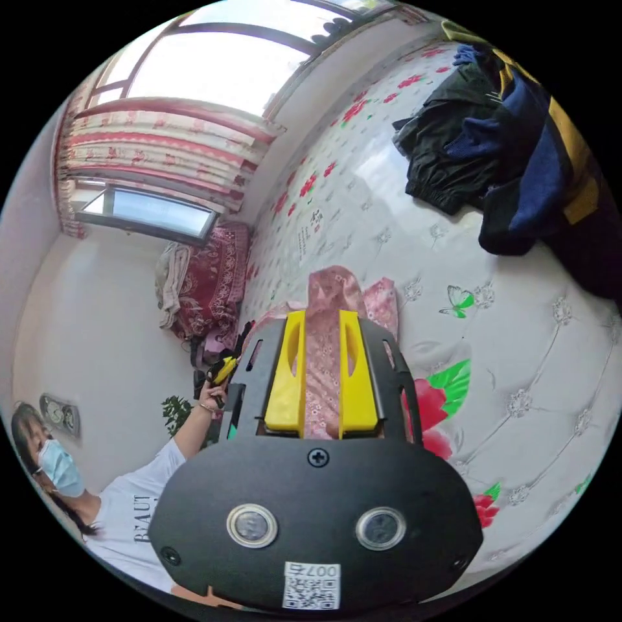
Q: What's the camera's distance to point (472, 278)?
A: 19.0 cm
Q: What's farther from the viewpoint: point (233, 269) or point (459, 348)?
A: Point (233, 269)
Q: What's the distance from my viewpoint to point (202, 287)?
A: 119.4 cm
